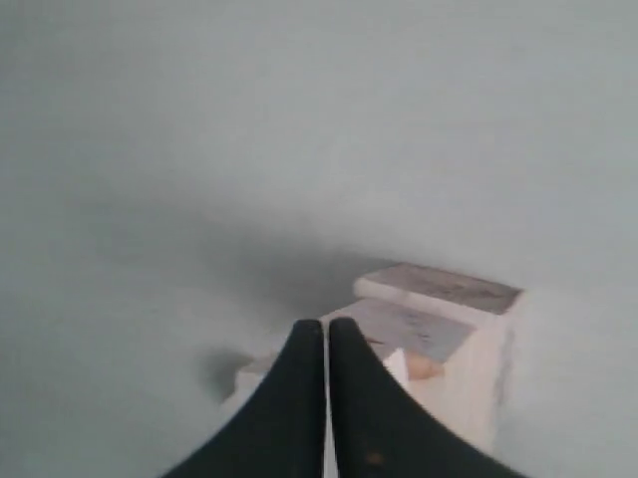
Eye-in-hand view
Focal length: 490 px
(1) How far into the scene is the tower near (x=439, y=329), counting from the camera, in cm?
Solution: roughly 23.8cm
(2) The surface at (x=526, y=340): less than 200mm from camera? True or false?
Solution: false
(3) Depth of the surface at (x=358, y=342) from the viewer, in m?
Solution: roughly 0.102m
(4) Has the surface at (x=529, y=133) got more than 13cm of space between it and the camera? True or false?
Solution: true
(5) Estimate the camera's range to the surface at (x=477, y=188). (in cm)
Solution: roughly 32.3cm
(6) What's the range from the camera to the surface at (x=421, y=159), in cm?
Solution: roughly 34.0cm
